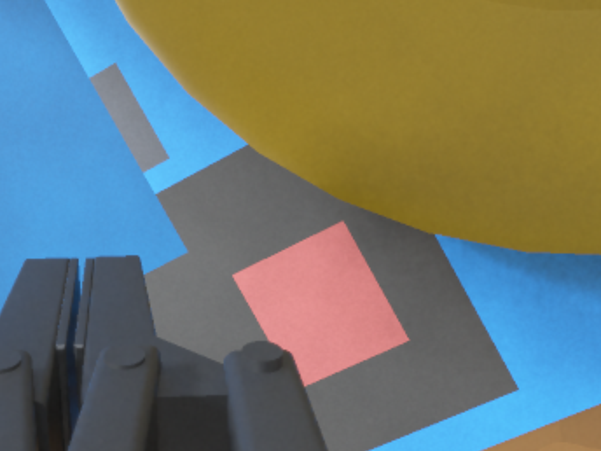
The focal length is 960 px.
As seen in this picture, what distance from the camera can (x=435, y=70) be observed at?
0.205 metres

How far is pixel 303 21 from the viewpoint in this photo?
0.203 m

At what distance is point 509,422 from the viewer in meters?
0.234

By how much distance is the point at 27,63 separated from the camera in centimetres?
22.1

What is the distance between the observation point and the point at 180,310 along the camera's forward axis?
0.234 metres

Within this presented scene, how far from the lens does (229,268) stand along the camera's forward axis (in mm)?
230

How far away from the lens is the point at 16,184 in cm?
22.9
